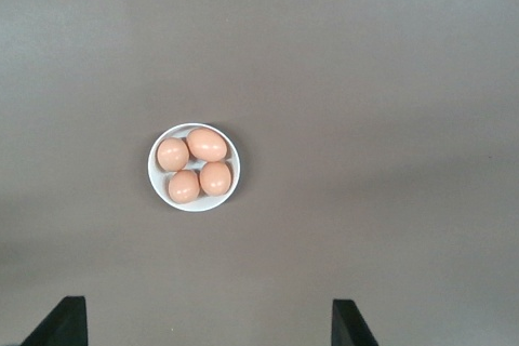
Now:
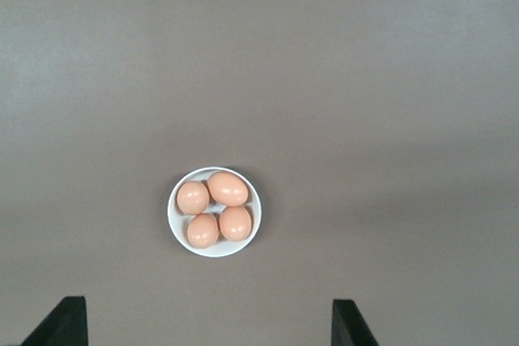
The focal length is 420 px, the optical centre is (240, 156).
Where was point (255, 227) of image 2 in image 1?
[235, 181]
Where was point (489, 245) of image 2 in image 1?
[464, 195]
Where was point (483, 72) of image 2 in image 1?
[459, 23]
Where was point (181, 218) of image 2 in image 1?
[162, 175]
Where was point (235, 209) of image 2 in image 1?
[214, 164]
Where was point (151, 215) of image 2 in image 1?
[134, 173]
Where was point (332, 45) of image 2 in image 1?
out of view
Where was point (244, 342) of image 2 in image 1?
[229, 293]
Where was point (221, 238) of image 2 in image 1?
[202, 193]
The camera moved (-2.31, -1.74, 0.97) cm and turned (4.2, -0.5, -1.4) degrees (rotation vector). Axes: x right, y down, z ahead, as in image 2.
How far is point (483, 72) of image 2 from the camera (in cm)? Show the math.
Same point in image 1: (459, 23)
Lens distortion: small
Without the rotation = (459, 23) rotated by (-4.2, 0.5, 1.4) degrees = (462, 61)
Parallax in x = 462 - 483 = -21 px
Pixels from centre = 462 - 240 = 222 px
Depth = (focal length * move right - pixels from centre * move ahead) / parallax = (420 * (-2.31) - 222 * 0.97) / (-21) = (-970.2 - 215.34) / (-21) = -1185.54 / (-21) = 56.5 cm
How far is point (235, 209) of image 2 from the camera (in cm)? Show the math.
Same point in image 1: (214, 164)
Lens distortion: small
Without the rotation = (214, 164) rotated by (-4.2, 0.5, 1.4) degrees = (217, 194)
Parallax in x = 217 - 235 = -18 px
Pixels from centre = 217 - 240 = -23 px
Depth = (focal length * move right - pixels from centre * move ahead) / parallax = (420 * (-2.31) - (-23) * 0.97) / (-18) = (-970.2 - (-22.31)) / (-18) = -947.89 / (-18) = 52.7 cm
